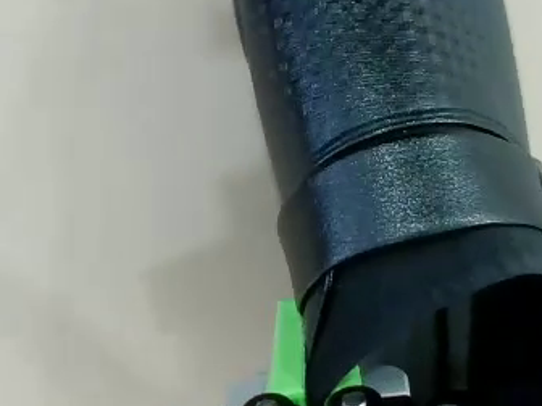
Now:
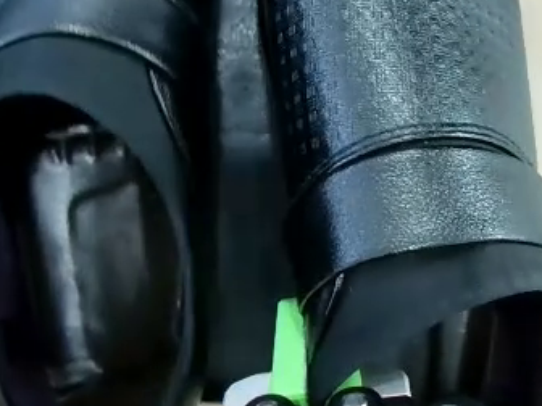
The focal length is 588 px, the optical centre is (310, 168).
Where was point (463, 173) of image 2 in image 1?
moved
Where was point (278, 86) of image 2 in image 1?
moved
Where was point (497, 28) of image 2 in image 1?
moved
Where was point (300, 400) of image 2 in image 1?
on the gripper
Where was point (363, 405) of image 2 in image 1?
on the gripper
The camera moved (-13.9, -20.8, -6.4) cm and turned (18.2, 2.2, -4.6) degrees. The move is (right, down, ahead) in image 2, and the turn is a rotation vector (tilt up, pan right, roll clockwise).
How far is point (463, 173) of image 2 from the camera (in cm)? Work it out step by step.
In image 1: it moved, so can't triangulate
Estimated depth ≈ 11.8 cm
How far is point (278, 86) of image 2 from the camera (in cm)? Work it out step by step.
In image 1: it moved, so can't triangulate
Estimated depth ≈ 14.3 cm
